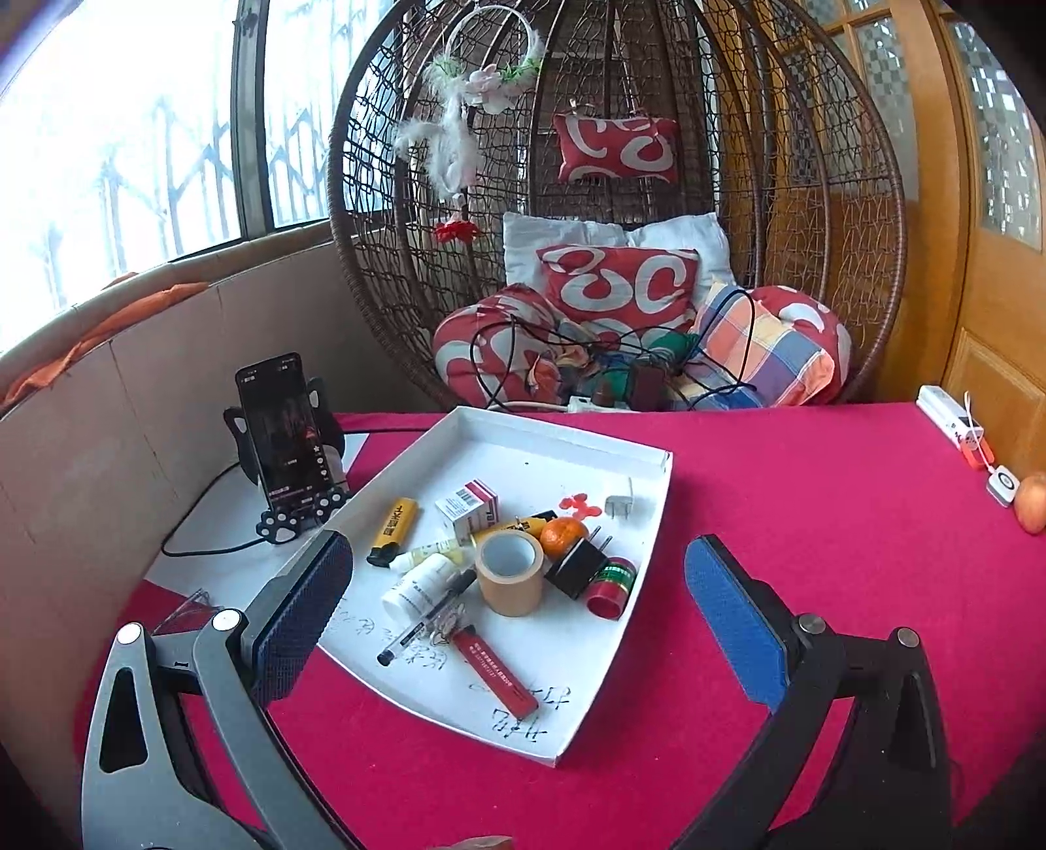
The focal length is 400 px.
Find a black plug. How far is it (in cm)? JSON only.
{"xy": [576, 567], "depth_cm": 28.2}
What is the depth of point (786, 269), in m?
0.714
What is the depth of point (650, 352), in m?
0.672
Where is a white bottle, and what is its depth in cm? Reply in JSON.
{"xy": [419, 586], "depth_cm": 27.4}
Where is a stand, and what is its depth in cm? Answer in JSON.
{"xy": [280, 527], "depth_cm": 32.3}
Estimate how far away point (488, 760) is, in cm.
18.7
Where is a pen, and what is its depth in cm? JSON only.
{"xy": [429, 618], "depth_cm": 24.2}
